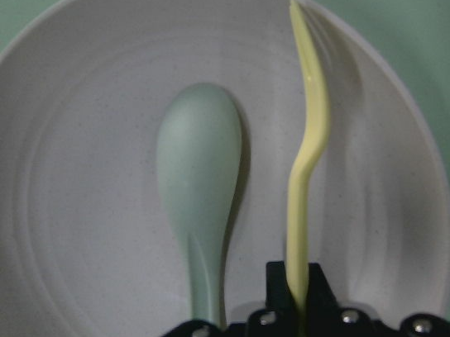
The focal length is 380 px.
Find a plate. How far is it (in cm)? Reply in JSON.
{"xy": [93, 275], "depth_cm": 17.5}
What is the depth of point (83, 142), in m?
0.16
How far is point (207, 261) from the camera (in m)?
0.16
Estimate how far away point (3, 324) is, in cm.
16.1
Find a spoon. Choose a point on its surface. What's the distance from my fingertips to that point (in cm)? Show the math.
Where the fingertips would meet: at (295, 287), depth: about 16.0 cm
Spoon: at (199, 133), depth: about 14.6 cm
Forward = object depth - fingertip depth = 14.6 - 16.0 = -1.4 cm
Right of the fingertips: about -3.7 cm
Down from the fingertips: about -6.4 cm
Straight-line distance = sqrt(forward^2 + right^2 + down^2) = sqrt((-1.4)^2 + (-3.7)^2 + (-6.4)^2) = 7.5 cm
